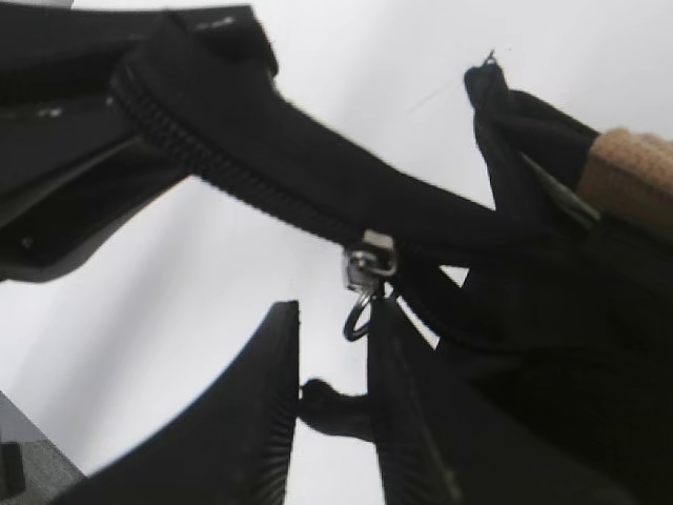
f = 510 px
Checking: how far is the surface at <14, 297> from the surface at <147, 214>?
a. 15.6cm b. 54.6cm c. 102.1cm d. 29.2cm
a
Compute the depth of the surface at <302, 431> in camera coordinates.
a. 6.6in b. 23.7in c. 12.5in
c
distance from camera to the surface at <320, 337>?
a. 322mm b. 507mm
a
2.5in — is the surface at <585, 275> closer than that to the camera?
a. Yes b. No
b
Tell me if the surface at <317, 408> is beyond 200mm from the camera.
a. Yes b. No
b
